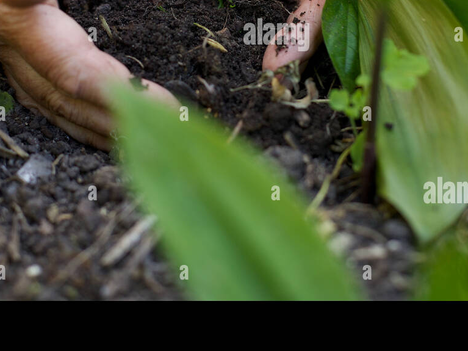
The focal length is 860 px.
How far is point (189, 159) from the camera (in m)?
0.287
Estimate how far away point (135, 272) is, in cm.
31.9
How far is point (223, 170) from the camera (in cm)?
28.9
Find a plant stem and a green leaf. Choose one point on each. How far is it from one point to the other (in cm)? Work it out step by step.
Plant stem: at (373, 125), depth ≈ 33.8 cm
Green leaf: at (426, 108), depth ≈ 35.9 cm
Offset in the image plane ≈ 2.5 cm
Depth offset = 35.9 - 33.8 = 2.1 cm
Total distance = sqrt(offset in the image plane^2 + depth offset^2) = sqrt(2.5^2 + 2.1^2) = 3.3 cm
